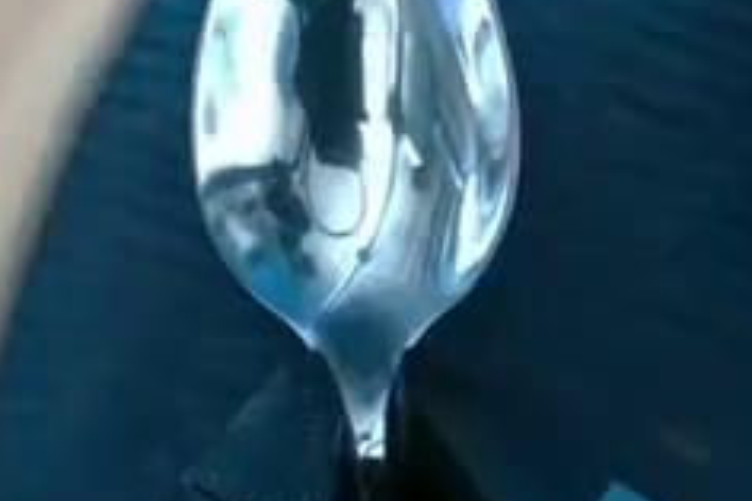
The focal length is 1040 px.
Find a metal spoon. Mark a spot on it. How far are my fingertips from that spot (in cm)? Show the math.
Where the fingertips would meet: pixel (357, 389), depth ≈ 11.0 cm
Metal spoon: pixel (355, 74), depth ≈ 10.1 cm
Forward = object depth - fingertip depth = 10.1 - 11.0 = -0.9 cm
Right of the fingertips ≈ -0.1 cm
Down from the fingertips ≈ -3.2 cm
Distance = √(forward² + right² + down²) = √((-0.9)² + (-0.1)² + (-3.2)²) = 3.3 cm
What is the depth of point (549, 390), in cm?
11.5
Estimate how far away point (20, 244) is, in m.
0.13
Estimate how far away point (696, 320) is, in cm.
11.3
